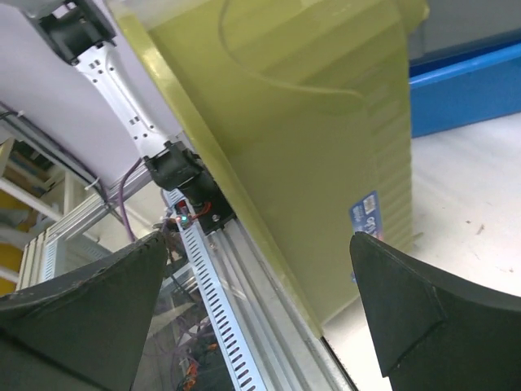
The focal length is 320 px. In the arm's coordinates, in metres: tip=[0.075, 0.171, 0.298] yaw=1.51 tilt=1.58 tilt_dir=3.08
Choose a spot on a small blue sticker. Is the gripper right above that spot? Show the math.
Small blue sticker: at (366, 217)
Spot straight below the gripper: (377, 364)
Error right in the picture: about 0.040 m (measured in the arm's xy plane; from this camera angle, the point appears left of the landing spot)
Error up in the picture: about 0.077 m
Picture right, in the arm's axes = (cos(yaw), sin(yaw)) = (cos(1.51), sin(1.51)) = (0.061, 0.998)
Picture up, in the arm's axes = (-sin(yaw), cos(yaw)) = (-0.998, 0.061)
Move = error right * picture right + error up * picture up = 0.040 * (0.061, 0.998) + 0.077 * (-0.998, 0.061) = (-0.074, 0.045) m
Goal = tip + move = (0.075, 0.171) + (-0.074, 0.045) = (0.001, 0.216) m
Length of the move = sqrt((-0.074)^2 + 0.045^2) = 0.087 m
Lined up (within 0.02 m)? 0.087 >= 0.02, so no
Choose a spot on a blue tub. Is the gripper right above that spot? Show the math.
Blue tub: at (478, 89)
Spot straight below the gripper: (377, 364)
Error right in the picture: about 0.212 m
Error up in the picture: about 0.292 m
Picture right, in the arm's axes = (cos(yaw), sin(yaw)) = (cos(1.51), sin(1.51)) = (0.061, 0.998)
Picture up, in the arm's axes = (-sin(yaw), cos(yaw)) = (-0.998, 0.061)
Move = error right * picture right + error up * picture up = 0.212 * (0.061, 0.998) + 0.292 * (-0.998, 0.061) = (-0.278, 0.229) m
Goal = tip + move = (0.075, 0.171) + (-0.278, 0.229) = (-0.203, 0.400) m
Length of the move = sqrt((-0.278)^2 + 0.229^2) = 0.360 m
Lined up (within 0.02 m)? 0.360 >= 0.02, so no
